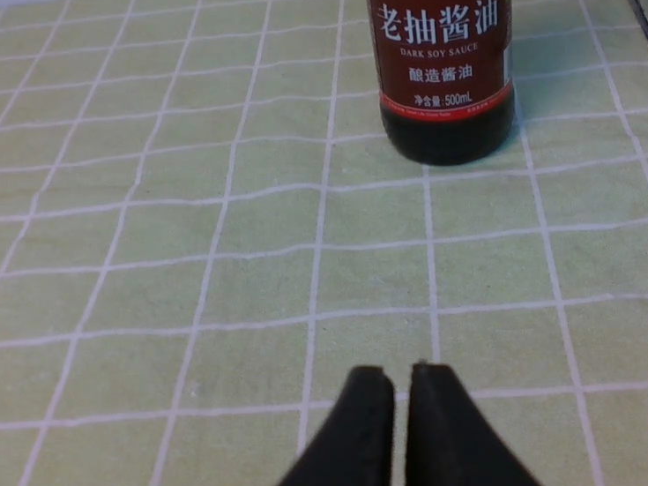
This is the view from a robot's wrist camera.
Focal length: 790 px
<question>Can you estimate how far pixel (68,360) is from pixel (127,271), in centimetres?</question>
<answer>I get 4.8 centimetres.</answer>
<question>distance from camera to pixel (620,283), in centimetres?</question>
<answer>The camera is 30.0 centimetres from pixel (620,283).</answer>
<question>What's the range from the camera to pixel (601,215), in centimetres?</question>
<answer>Somewhere near 32.8 centimetres.</answer>
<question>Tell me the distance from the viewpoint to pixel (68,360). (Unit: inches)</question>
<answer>12.4 inches.</answer>
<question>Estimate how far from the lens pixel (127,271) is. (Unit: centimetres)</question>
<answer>Around 34.8 centimetres.</answer>
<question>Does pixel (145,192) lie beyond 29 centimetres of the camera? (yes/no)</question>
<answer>yes</answer>
